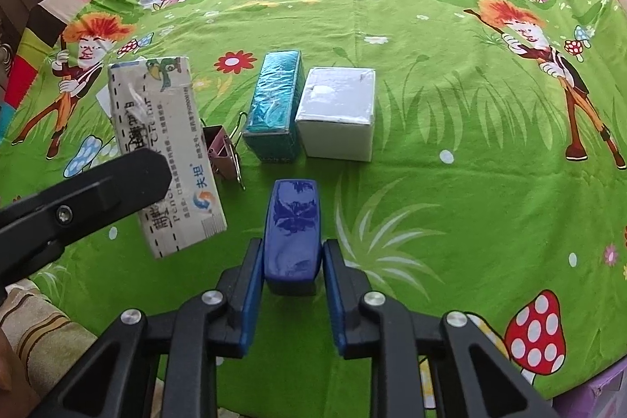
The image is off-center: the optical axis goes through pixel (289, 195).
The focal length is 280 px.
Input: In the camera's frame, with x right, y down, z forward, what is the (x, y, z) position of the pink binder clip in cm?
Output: (-4.2, -1.1, 15.5)
